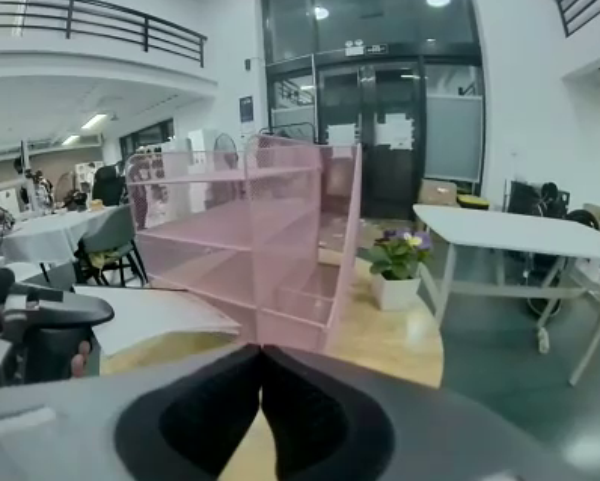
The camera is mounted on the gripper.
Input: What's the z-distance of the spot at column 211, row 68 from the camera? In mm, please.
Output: around 3438 mm
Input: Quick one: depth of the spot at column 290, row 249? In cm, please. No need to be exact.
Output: around 35 cm
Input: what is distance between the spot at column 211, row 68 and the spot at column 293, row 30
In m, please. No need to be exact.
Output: around 1.65 m
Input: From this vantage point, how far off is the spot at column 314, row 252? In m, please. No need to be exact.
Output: around 0.52 m
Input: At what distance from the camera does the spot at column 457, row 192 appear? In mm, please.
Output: around 3050 mm
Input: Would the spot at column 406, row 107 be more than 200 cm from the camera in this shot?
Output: yes
